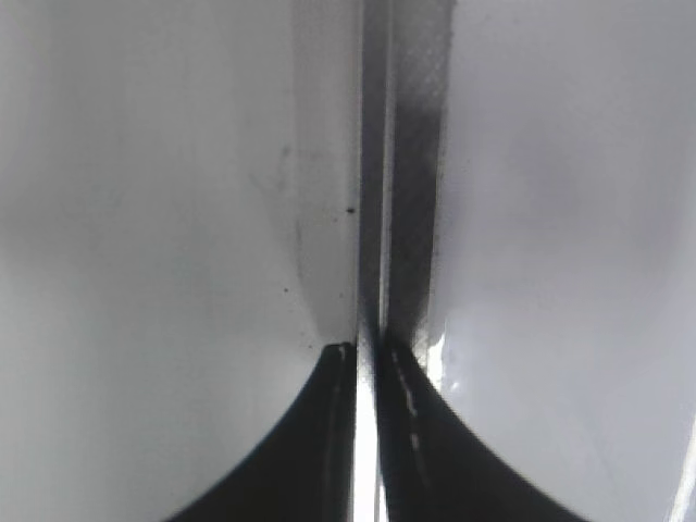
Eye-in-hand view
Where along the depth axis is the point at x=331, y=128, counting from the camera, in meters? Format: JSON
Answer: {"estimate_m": 0.11}
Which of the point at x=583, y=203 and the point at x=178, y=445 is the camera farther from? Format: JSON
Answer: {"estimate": "point at x=178, y=445"}
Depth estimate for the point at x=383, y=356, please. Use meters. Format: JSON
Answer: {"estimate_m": 0.12}
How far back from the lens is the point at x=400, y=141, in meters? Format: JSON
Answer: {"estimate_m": 0.11}
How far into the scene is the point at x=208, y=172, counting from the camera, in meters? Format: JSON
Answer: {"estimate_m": 0.11}
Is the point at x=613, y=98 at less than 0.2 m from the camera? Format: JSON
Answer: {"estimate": true}
